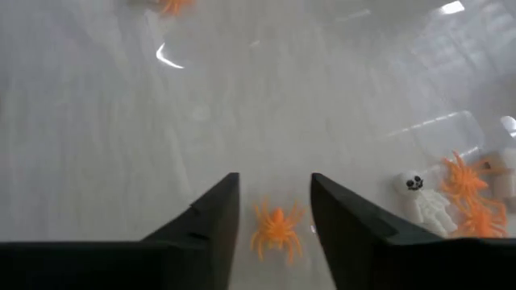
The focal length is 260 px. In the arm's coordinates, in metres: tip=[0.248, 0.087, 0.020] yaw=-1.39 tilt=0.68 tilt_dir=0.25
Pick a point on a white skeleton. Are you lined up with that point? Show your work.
White skeleton: at (426, 204)
Where the gripper would land if lowered straight down: (279, 197)
Offset right in the image ~ 0.072 m
Offset up in the image ~ -0.005 m
Image right, in the arm's axes = (cos(yaw), sin(yaw)) = (cos(-1.39), sin(-1.39)) = (0.180, -0.984)
Image up, in the arm's axes = (-sin(yaw), cos(yaw)) = (0.984, 0.180)
Move = offset right * image right + offset up * image up = 0.072 * (0.180, -0.984) + (-0.005) * (0.984, 0.180) = (0.008, -0.072) m
New position = tip + move = (0.248, 0.087) + (0.008, -0.072) = (0.256, 0.015) m
Distance to move = sqrt(0.008**2 + (-0.072)**2) = 0.072 m
Lined up (within 0.02 m)? 0.072 >= 0.02, so no
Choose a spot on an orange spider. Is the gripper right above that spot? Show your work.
Orange spider: at (276, 230)
Where the gripper would land if lowered straight down: (279, 197)
Offset right in the image ~ -0.002 m
Offset up in the image ~ -0.017 m
Image right, in the arm's axes = (cos(yaw), sin(yaw)) = (cos(-1.39), sin(-1.39)) = (0.180, -0.984)
Image up, in the arm's axes = (-sin(yaw), cos(yaw)) = (0.984, 0.180)
Move = offset right * image right + offset up * image up = -0.002 * (0.180, -0.984) + (-0.017) * (0.984, 0.180) = (-0.017, -0.001) m
New position = tip + move = (0.248, 0.087) + (-0.017, -0.001) = (0.231, 0.086) m
Distance to move = sqrt((-0.017)**2 + (-0.001)**2) = 0.017 m
Lined up (within 0.02 m)? 0.017 < 0.02, so yes
